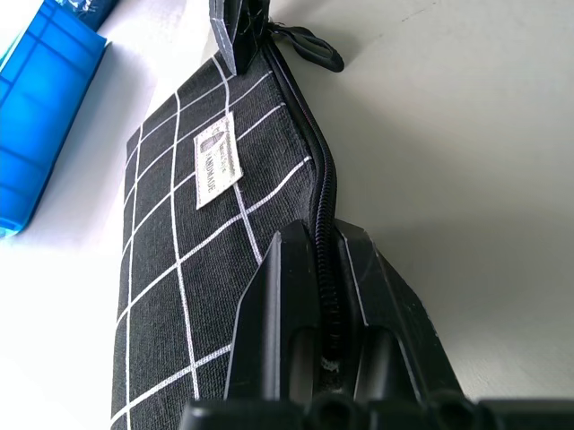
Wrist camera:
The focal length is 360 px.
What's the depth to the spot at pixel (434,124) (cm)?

13.0 centimetres

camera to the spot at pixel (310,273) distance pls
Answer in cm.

6.9 centimetres

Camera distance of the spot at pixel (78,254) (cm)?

27.1 centimetres

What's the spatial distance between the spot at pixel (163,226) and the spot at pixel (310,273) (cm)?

10.7 centimetres

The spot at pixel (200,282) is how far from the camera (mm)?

127 millimetres

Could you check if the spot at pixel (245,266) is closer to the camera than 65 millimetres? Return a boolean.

False

